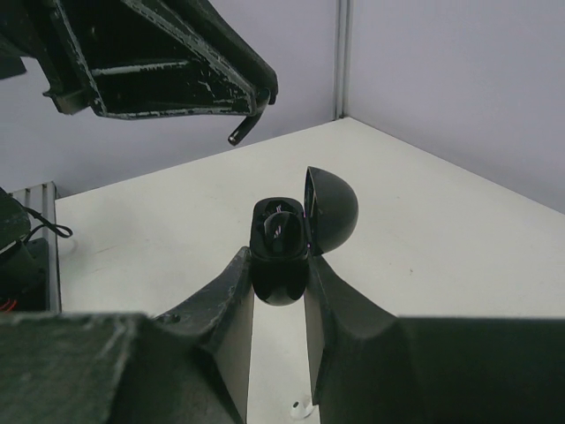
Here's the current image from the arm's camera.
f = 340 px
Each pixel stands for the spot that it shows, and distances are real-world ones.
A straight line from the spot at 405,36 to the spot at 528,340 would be 80.1 centimeters long.
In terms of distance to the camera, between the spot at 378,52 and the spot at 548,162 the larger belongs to the spot at 378,52.
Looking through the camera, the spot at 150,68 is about 16.1 centimeters away.
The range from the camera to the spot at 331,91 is 93.9 centimeters.
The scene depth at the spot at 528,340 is 3.3 centimeters.
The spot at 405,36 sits 70.2 centimeters from the camera.
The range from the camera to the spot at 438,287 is 42.9 centimeters.
